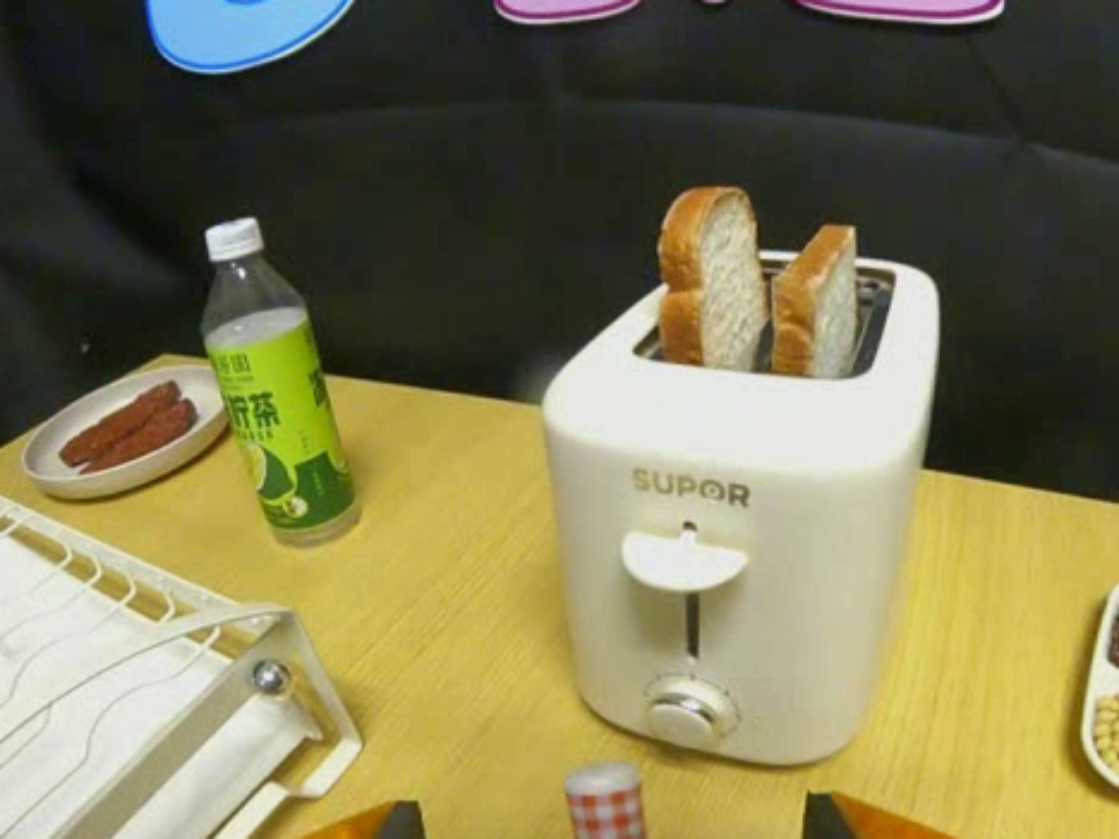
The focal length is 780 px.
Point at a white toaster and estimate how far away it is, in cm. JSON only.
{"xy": [734, 475], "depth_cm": 21.1}
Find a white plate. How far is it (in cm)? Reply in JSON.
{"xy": [63, 483], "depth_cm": 48.5}
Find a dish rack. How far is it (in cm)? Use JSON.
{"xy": [32, 715], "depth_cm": 30.0}
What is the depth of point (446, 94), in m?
0.509
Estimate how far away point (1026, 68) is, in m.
0.378
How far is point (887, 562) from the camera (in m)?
0.233
